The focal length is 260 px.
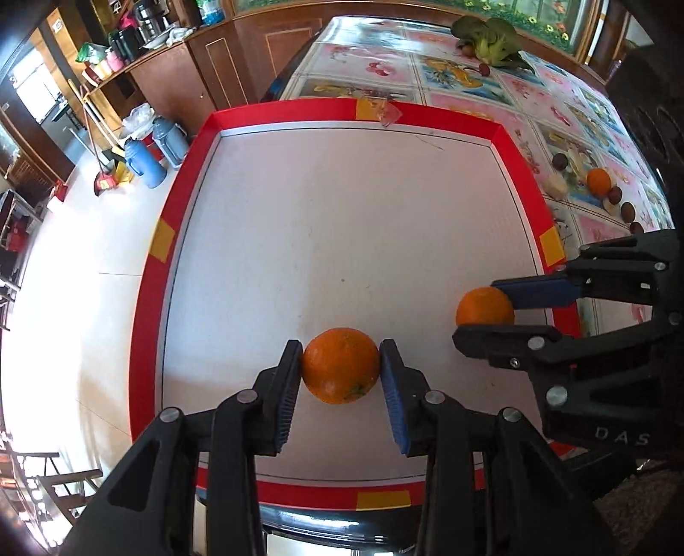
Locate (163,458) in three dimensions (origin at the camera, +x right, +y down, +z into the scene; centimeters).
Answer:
(-4.6, 4.6, 4.5)

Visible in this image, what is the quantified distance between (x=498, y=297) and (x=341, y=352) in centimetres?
8.4

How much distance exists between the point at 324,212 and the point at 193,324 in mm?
108

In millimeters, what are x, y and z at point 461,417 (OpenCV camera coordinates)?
(37, 41, 65)

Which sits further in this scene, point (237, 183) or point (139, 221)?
point (139, 221)

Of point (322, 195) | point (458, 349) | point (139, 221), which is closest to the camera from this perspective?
point (458, 349)

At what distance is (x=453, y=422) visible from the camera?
0.210ft

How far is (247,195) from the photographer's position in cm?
16.9

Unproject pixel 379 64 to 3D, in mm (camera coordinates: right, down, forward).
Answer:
(55, -294, 262)

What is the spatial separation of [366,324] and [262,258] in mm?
72

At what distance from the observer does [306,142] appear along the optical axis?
0.617ft

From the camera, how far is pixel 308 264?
0.497 feet

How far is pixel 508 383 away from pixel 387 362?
0.091 m

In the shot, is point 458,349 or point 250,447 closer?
point 250,447

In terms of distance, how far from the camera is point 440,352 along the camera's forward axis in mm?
134

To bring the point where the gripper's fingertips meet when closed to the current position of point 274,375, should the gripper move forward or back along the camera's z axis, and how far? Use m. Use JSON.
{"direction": "back", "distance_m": 0.040}

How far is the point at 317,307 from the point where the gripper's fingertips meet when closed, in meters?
0.027

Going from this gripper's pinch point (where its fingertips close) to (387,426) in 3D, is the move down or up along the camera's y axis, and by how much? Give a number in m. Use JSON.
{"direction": "down", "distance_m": 0.041}

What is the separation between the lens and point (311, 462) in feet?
0.377

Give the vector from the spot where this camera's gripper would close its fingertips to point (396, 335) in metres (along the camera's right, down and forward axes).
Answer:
(0.031, -0.006, 0.007)

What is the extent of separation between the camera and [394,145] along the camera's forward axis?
18.9 centimetres

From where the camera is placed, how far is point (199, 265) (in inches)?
5.97

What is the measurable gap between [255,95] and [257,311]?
1.525 metres

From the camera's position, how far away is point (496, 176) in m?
0.180

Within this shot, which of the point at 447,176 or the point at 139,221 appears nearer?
the point at 447,176

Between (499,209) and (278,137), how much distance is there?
184 millimetres

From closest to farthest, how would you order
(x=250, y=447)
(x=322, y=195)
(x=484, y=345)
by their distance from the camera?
(x=250, y=447) < (x=484, y=345) < (x=322, y=195)
